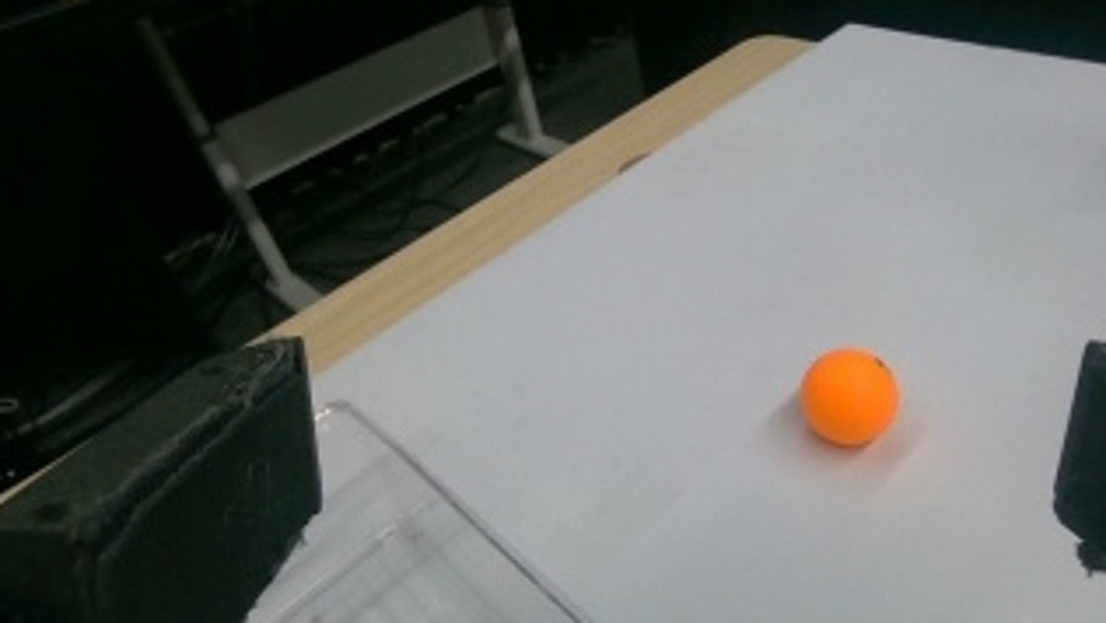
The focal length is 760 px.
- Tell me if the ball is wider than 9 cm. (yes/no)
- no
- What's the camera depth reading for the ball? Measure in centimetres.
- 31.0 cm
